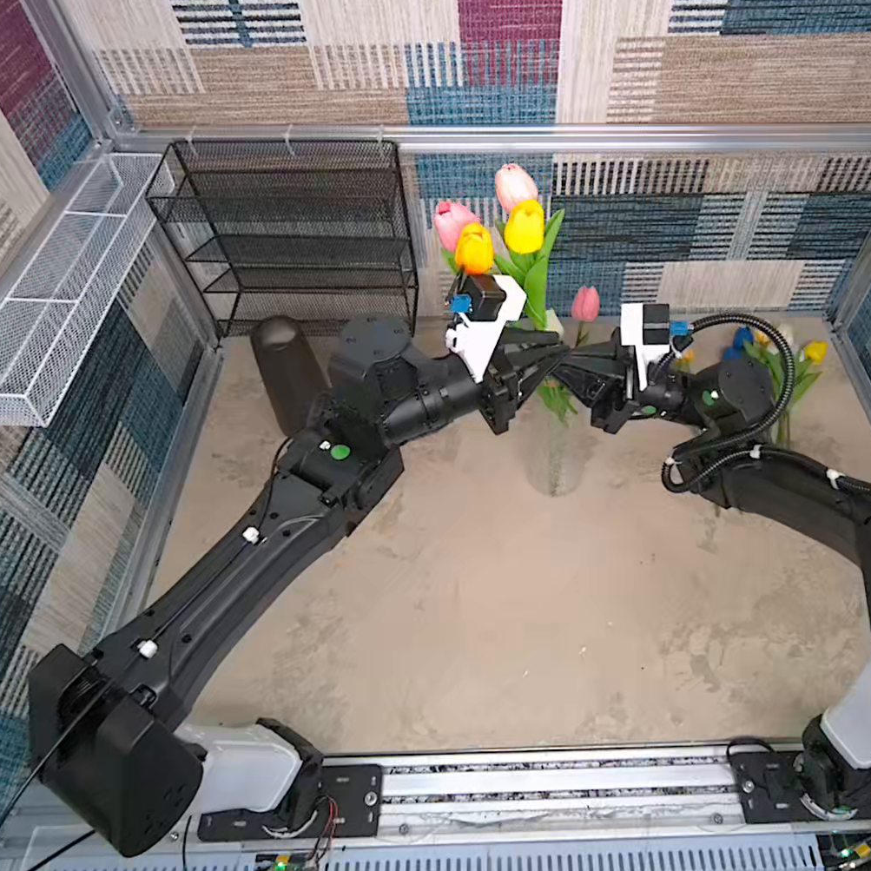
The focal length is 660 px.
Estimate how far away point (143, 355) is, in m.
1.048
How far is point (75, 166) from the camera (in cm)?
89.1
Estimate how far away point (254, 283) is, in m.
1.176
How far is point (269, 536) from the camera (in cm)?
48.2
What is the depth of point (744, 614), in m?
0.894
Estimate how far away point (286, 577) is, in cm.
49.7
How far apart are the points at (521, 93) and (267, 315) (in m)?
0.483
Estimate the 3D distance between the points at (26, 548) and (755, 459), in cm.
83.4
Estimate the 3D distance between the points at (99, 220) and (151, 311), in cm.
21.1
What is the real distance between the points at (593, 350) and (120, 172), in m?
0.741
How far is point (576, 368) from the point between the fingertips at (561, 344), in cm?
4.6
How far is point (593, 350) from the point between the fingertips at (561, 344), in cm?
5.3
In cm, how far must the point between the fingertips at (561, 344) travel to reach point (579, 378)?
8.4
